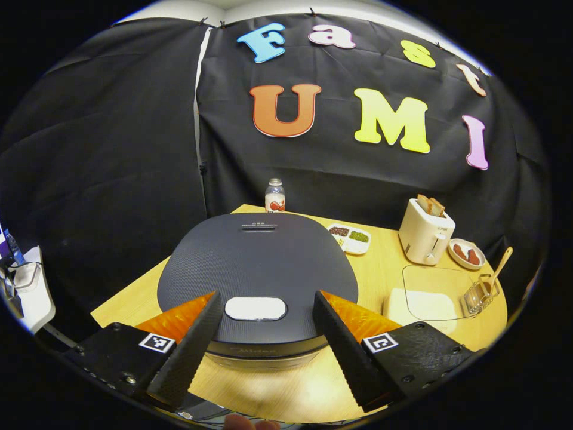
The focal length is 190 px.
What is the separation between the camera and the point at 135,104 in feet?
1.48

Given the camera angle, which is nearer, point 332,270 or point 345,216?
point 332,270

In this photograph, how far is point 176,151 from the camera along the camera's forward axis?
71.1cm

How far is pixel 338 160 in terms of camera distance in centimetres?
72.2

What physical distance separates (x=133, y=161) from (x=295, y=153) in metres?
0.67

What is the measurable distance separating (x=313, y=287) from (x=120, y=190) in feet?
2.62

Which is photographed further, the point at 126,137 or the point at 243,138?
the point at 243,138

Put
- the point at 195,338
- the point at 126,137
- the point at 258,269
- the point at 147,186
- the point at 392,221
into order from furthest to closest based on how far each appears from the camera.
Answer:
the point at 392,221 → the point at 147,186 → the point at 126,137 → the point at 258,269 → the point at 195,338

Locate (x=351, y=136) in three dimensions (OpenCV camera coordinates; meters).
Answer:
(0.263, -0.355, 0.673)

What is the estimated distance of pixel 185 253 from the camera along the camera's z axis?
20.1cm

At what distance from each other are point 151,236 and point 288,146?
75.7cm

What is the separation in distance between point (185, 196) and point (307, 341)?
0.88m

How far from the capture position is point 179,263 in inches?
7.22

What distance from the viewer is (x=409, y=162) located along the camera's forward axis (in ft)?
2.11

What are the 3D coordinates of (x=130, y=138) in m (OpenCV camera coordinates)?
(-0.608, -0.349, 0.503)

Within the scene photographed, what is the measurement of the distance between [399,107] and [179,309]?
0.92 meters

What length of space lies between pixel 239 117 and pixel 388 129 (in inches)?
25.15

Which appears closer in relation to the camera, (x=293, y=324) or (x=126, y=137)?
(x=293, y=324)

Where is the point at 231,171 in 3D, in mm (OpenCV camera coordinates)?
(-254, -236, 848)

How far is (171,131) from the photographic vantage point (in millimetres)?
649

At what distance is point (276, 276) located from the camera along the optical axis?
0.585 feet

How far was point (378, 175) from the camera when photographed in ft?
2.31

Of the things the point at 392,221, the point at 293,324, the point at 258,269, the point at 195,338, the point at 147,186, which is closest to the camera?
the point at 195,338
